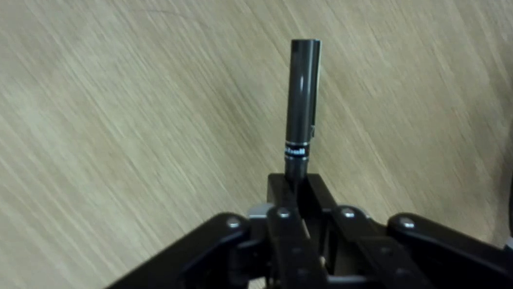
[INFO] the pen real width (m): 0.012
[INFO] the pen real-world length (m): 0.063
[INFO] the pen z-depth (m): 0.146
